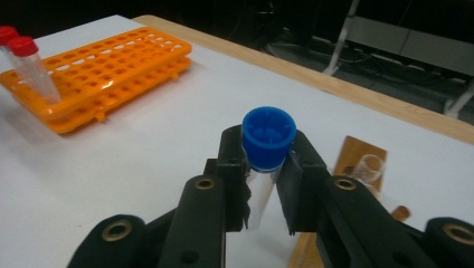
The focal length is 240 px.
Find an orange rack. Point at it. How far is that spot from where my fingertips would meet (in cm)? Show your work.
Where the fingertips would meet: pixel (255, 147), depth ≈ 11.2 cm
Orange rack: pixel (105, 72), depth ≈ 33.4 cm
Forward = object depth − fingertip depth = 33.4 − 11.2 = 22.2 cm
Right of the fingertips ≈ -18.9 cm
Down from the fingertips ≈ -9.2 cm
Total distance = √(forward² + right² + down²) = √(22.2² + (-18.9)² + (-9.2)²) = 30.6 cm
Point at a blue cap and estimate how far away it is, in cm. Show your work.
Pixel: (268, 126)
Edge pixels: (269, 107), (269, 170)
Size in pixels = 170 − 107 = 63 px
Physical size ≈ 2.3 cm
Depth = focal length × physical size ÷ size in pixels = 240 × 2.3 ÷ 63 = 8.8 cm
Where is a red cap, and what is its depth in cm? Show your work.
Pixel: (21, 45)
Edge pixels: (22, 37), (22, 56)
Size in pixels = 56 − 37 = 19 px
Physical size ≈ 1.8 cm
Depth = focal length × physical size ÷ size in pixels = 240 × 1.8 ÷ 19 = 22.7 cm
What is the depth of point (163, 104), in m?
0.366
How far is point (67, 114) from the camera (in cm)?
30.1
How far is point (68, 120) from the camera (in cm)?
29.8
